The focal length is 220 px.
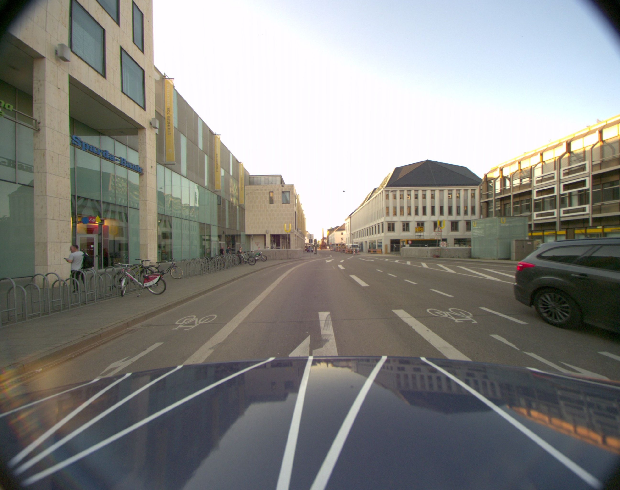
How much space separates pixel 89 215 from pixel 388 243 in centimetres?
4170

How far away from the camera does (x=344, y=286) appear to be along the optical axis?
8.68 meters

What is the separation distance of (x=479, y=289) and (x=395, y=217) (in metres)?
38.5

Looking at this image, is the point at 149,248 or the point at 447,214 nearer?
the point at 149,248

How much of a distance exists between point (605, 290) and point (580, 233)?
30.7 metres

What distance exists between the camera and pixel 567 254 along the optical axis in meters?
3.57

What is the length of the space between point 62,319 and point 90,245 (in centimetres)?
1413

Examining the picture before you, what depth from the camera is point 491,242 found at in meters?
21.1

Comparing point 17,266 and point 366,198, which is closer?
point 17,266

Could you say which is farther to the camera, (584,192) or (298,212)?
(298,212)

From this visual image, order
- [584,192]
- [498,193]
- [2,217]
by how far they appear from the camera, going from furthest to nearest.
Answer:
[498,193], [584,192], [2,217]

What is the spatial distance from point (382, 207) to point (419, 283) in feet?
128

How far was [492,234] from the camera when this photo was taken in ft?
69.2

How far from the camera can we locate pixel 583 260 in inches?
133

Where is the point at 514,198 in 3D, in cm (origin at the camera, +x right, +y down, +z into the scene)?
(2700, -649, 2894)

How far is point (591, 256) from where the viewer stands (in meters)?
3.30

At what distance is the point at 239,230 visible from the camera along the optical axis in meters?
43.7

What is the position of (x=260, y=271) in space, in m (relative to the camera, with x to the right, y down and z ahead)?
(-3.41, 1.64, 14.74)

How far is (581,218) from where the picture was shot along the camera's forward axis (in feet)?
69.8

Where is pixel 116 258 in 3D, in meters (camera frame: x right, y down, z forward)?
(-19.43, 1.16, 21.68)

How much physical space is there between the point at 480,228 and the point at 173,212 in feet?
102

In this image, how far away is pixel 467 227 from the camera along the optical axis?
43338 millimetres

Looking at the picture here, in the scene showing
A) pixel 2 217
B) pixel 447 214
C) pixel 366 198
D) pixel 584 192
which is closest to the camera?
pixel 2 217
